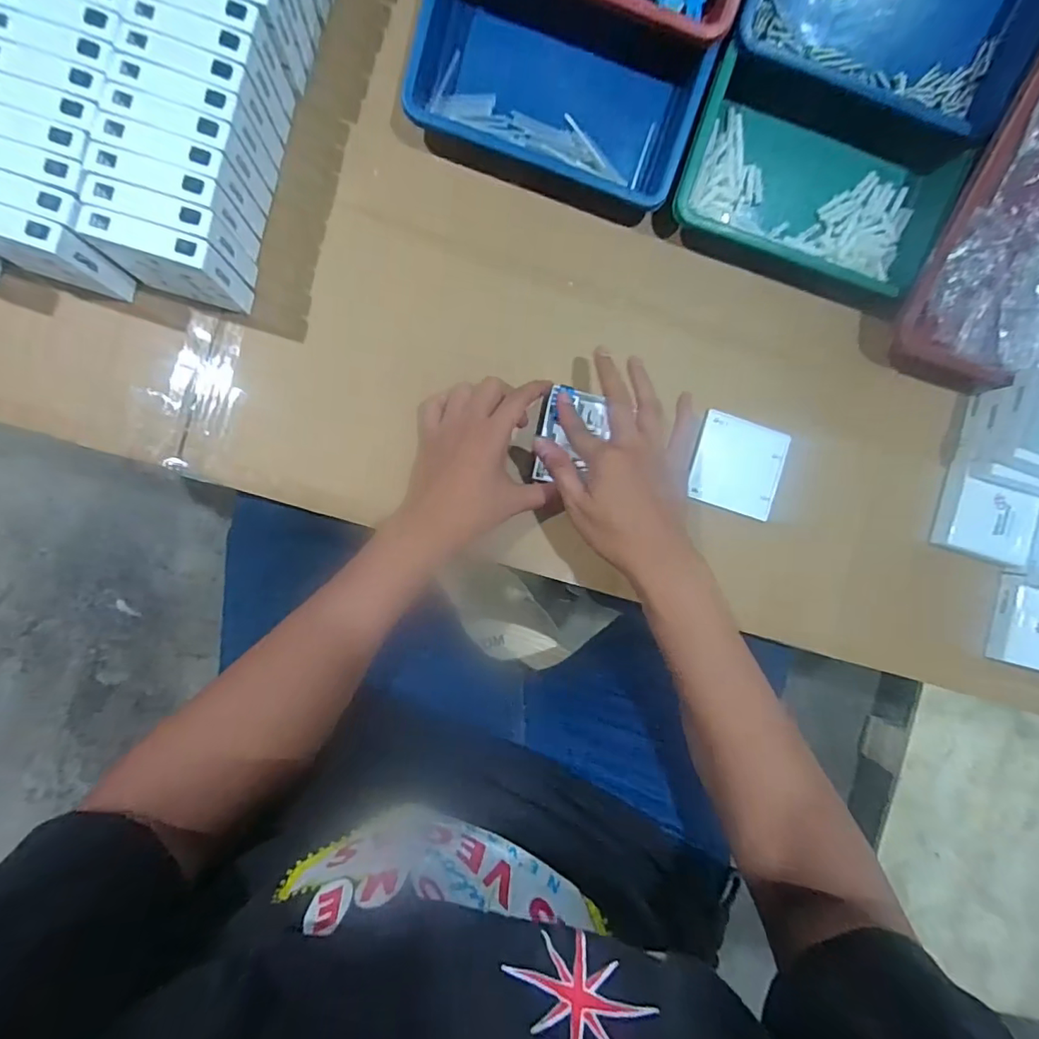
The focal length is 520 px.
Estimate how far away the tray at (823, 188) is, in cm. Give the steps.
Opposite edges: (694, 137), (937, 238)
Real size ≈ 23.7 cm
Apparent size = √((937 - 694)² + (238 - 137)²) = 263 px
Distance from the camera = focal length · real size / apparent size = 520 · 23.7 / 263 = 46.9 cm
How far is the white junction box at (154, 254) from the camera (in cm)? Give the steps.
Opposite edges: (76, 231), (253, 291)
Real size ≈ 14.5 cm
Apparent size = √((253 - 76)² + (291 - 231)²) = 187 px
Distance from the camera = focal length · real size / apparent size = 520 · 14.5 / 187 = 40.3 cm
